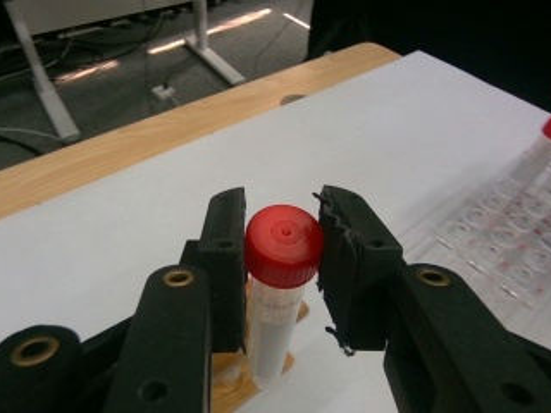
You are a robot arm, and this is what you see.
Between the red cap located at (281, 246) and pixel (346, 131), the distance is 40.3 cm.
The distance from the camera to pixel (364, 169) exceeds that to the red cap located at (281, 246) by 33.7 cm.
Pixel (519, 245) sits 27.5 cm from the camera.
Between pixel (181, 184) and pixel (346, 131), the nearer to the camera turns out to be pixel (181, 184).
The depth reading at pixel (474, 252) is 26.7 cm.
